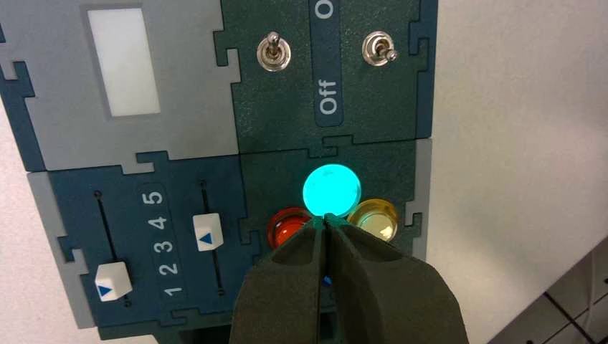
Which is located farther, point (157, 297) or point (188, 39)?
point (157, 297)

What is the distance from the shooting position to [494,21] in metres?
0.248

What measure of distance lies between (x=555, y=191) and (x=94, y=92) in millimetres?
382

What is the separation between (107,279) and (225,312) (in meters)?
0.070

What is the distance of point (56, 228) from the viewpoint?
0.168 meters

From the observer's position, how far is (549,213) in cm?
30.5

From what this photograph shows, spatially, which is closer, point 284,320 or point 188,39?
point 284,320

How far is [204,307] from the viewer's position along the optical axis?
0.192m

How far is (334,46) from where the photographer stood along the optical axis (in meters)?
0.158

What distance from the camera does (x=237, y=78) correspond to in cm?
15.8

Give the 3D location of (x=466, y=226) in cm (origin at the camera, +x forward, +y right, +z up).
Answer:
(29.9, 15.8, -5.2)

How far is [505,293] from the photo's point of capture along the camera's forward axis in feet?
1.073

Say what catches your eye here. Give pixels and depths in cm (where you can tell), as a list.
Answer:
- lit green button (330,190): 17.7 cm
- white window (123,60)

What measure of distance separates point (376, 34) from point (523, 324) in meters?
0.499

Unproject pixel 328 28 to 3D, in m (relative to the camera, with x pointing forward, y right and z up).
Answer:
(0.155, 0.013, 0.073)

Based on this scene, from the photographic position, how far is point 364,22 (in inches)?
6.16

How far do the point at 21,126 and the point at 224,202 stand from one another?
0.347ft

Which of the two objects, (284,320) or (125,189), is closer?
(284,320)
